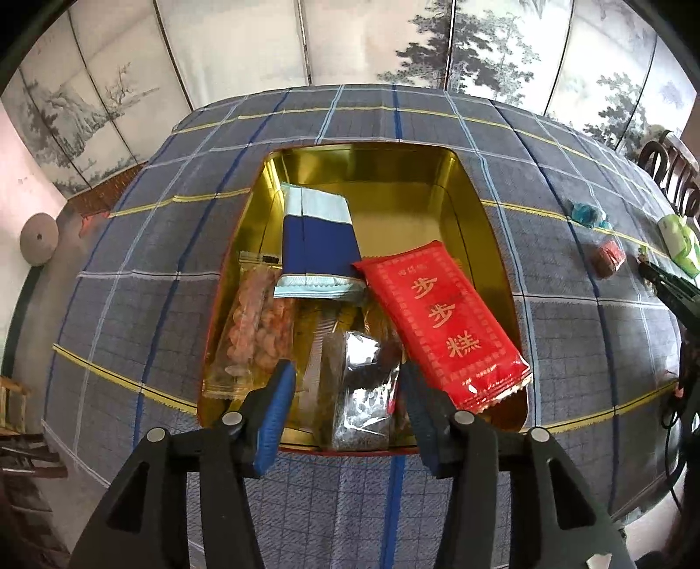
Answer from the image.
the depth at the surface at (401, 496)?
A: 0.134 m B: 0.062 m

A

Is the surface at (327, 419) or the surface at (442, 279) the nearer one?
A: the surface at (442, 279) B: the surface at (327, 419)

B

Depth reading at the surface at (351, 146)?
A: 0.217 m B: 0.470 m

A

